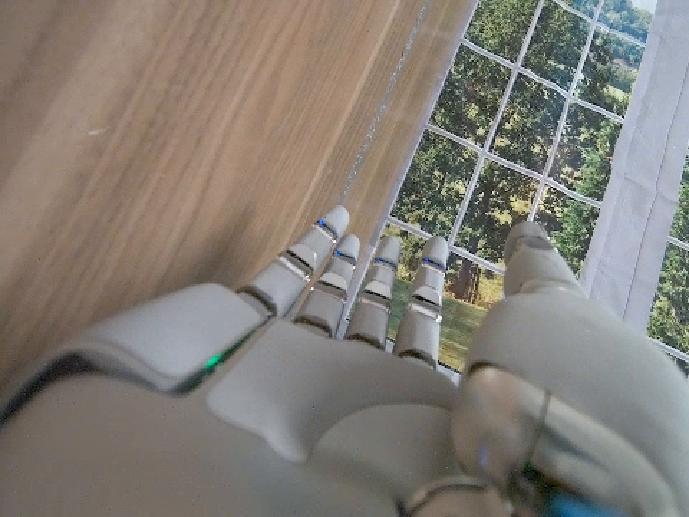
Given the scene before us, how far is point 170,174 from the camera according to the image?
147mm

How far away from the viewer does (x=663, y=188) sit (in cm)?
57.4

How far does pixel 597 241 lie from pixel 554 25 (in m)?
0.460

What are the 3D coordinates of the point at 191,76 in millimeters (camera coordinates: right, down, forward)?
(-59, -66, 139)

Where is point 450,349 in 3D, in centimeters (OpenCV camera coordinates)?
(19.4, 15.5, 55.7)

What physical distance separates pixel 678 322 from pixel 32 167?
2.782 ft

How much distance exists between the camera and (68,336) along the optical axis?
133mm

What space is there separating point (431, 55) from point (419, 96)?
5.9cm

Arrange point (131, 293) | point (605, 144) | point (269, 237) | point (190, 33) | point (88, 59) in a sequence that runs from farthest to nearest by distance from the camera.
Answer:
1. point (605, 144)
2. point (269, 237)
3. point (131, 293)
4. point (190, 33)
5. point (88, 59)

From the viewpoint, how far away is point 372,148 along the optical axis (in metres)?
0.399

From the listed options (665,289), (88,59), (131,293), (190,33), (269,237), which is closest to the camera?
(88,59)

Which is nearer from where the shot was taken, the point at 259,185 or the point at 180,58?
the point at 180,58

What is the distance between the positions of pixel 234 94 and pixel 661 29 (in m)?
1.002

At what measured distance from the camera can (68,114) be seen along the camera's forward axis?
108 millimetres

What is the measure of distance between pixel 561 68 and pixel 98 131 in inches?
32.85

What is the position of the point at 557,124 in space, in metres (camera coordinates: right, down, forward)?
(0.446, -0.260, 0.618)

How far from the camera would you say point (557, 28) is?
0.661 meters

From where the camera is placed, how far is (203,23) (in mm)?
135

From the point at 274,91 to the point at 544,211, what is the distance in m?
0.589

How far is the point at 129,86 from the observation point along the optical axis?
0.395 feet

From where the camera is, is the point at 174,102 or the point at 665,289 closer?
the point at 174,102

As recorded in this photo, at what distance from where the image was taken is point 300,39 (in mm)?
193

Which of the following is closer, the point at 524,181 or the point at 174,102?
the point at 174,102
